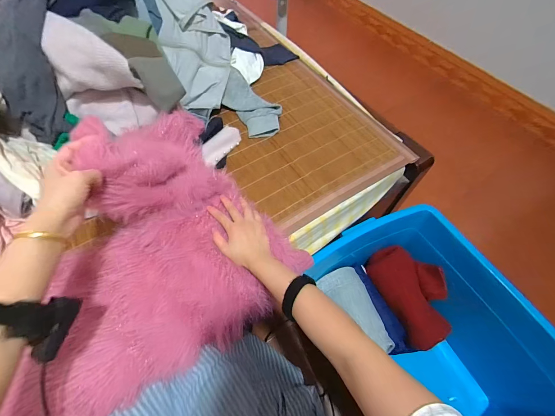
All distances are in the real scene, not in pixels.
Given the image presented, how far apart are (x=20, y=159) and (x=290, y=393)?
0.668 m

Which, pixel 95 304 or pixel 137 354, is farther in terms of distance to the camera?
pixel 95 304

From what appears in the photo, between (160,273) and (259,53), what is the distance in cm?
68.1

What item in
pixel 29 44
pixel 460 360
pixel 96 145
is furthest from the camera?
pixel 460 360

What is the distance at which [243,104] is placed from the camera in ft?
2.422

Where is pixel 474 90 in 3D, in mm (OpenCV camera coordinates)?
(963, -576, 1329)

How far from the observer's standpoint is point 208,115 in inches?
27.69

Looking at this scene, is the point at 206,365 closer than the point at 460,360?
Yes

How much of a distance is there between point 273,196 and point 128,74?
1.242 feet

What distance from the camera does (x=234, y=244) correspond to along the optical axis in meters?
0.513

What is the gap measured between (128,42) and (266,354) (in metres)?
0.686

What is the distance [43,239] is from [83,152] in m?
0.129

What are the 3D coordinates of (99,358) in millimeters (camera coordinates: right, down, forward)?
(-254, 214, 387)

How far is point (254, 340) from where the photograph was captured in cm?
53.5

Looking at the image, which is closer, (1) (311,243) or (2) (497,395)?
(1) (311,243)

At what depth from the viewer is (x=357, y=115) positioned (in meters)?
0.725

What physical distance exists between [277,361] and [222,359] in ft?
0.438

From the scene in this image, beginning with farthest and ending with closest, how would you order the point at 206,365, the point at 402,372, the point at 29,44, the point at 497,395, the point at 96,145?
1. the point at 497,395
2. the point at 29,44
3. the point at 206,365
4. the point at 96,145
5. the point at 402,372

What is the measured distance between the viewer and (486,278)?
70.8 cm

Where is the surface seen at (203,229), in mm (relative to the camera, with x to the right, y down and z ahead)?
(-145, 43, 532)

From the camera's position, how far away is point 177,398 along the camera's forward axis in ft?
1.401

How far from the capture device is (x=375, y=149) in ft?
2.162

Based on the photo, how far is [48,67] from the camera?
53.4cm
